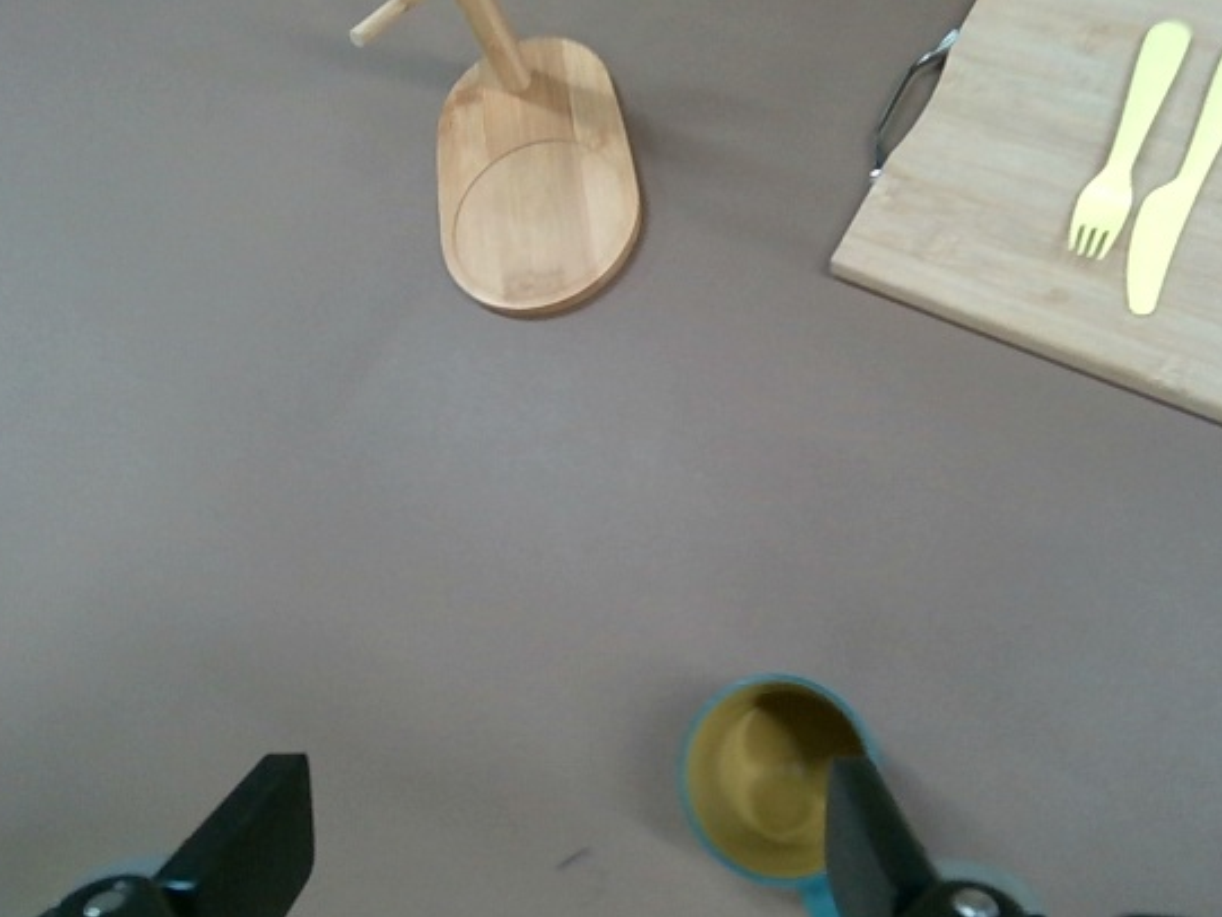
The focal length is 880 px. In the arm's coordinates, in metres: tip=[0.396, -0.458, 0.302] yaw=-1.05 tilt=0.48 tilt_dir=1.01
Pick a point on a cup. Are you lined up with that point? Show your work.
Cup: at (771, 773)
Where the gripper would land: (749, 786)
Offset right in the image ≈ 0.010 m
Offset up in the image ≈ 0.006 m
Image right, in the arm's axes = (cos(yaw), sin(yaw)) = (cos(-1.05), sin(-1.05)) = (0.498, -0.867)
Image up, in the arm's axes = (-sin(yaw), cos(yaw)) = (0.867, 0.498)
Move = offset right × image right + offset up × image up = 0.010 × (0.498, -0.867) + 0.006 × (0.867, 0.498) = (0.010, -0.006) m
Target = tip + move = (0.396, -0.458) + (0.010, -0.006) = (0.406, -0.464) m
Length of the move = √(0.010² + (-0.006)²) = 0.012 m
Lined up (within 0.02 m)? 0.012 < 0.02, so yes
